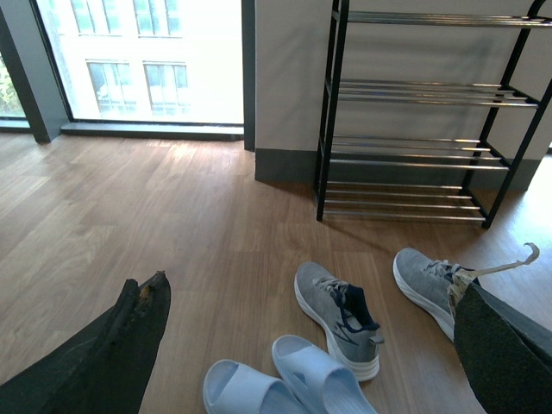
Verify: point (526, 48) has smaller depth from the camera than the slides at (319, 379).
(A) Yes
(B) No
B
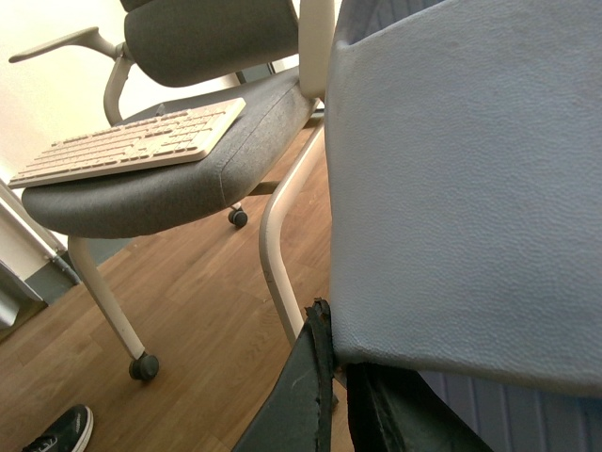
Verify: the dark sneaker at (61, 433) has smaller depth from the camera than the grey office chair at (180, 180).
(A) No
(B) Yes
A
